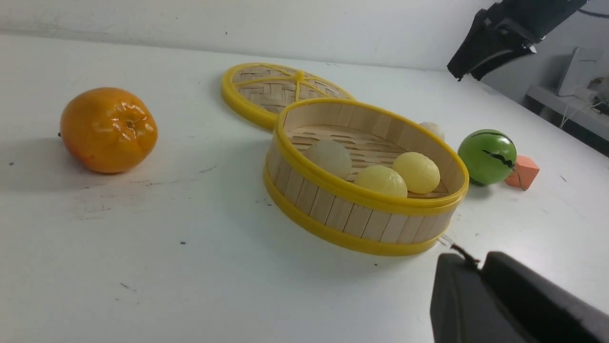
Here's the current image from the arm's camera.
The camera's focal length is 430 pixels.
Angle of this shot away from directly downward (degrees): 60 degrees
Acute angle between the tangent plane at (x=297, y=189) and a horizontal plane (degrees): 88 degrees
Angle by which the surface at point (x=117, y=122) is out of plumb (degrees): 47 degrees
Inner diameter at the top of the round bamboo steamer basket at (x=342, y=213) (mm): 216 mm
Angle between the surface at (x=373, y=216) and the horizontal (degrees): 88 degrees
